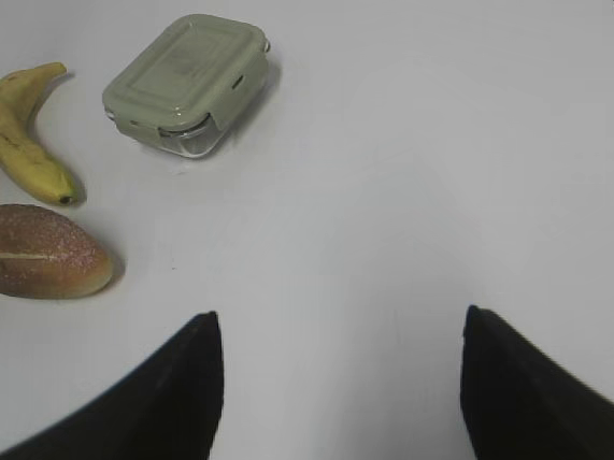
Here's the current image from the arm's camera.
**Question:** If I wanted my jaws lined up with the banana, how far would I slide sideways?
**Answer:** Left 25.2 cm.

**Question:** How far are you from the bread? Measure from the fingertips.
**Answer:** 30.8 cm.

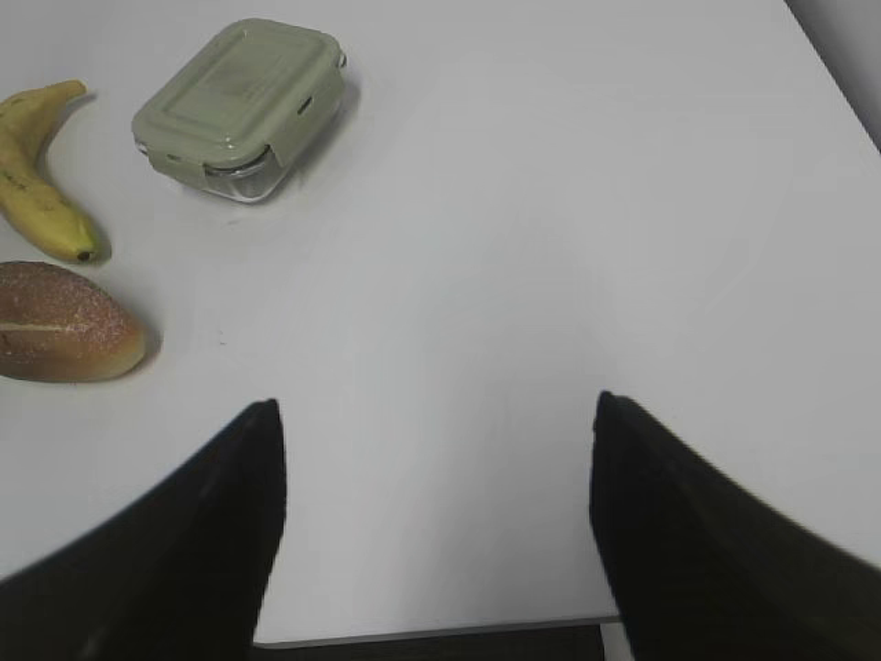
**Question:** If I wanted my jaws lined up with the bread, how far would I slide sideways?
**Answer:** Left 19.1 cm.

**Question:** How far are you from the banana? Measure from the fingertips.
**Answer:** 41.2 cm.

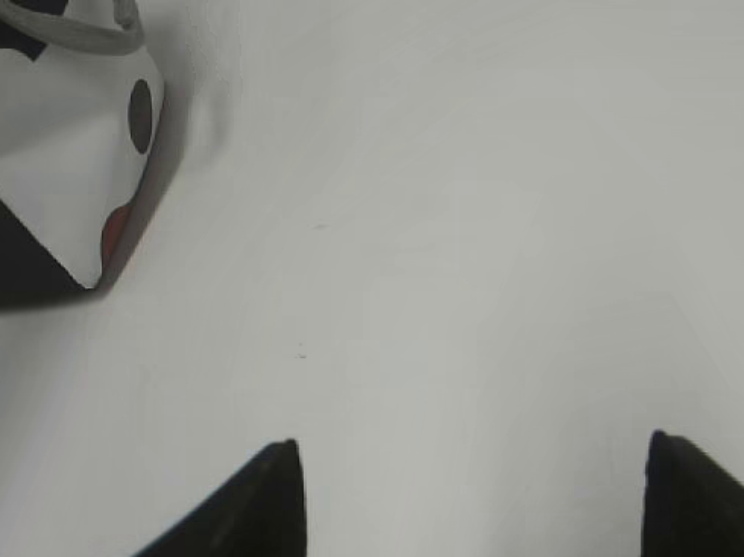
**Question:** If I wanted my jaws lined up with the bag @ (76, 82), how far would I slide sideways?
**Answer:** Left 21.5 cm.

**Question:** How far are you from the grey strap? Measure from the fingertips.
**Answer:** 39.5 cm.

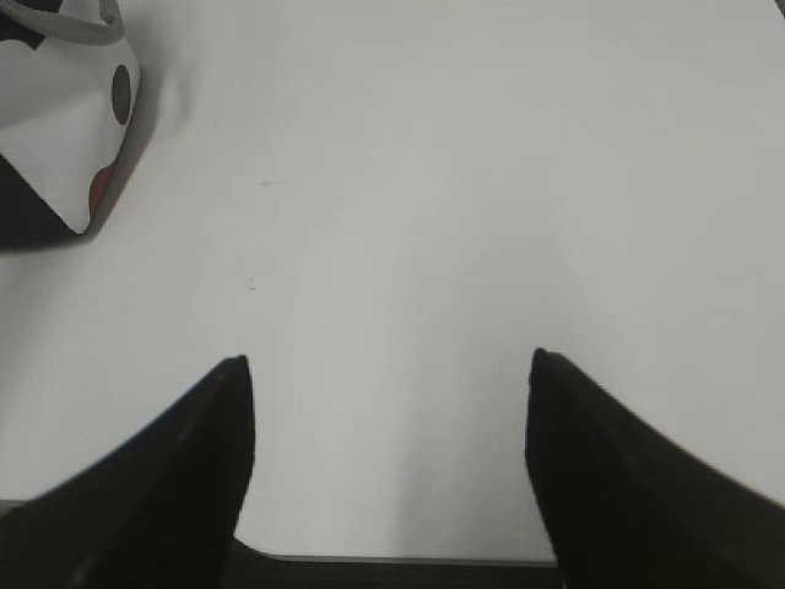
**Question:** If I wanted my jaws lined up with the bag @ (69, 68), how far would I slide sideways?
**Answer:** Left 21.6 cm.

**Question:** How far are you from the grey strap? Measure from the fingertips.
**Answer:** 39.1 cm.

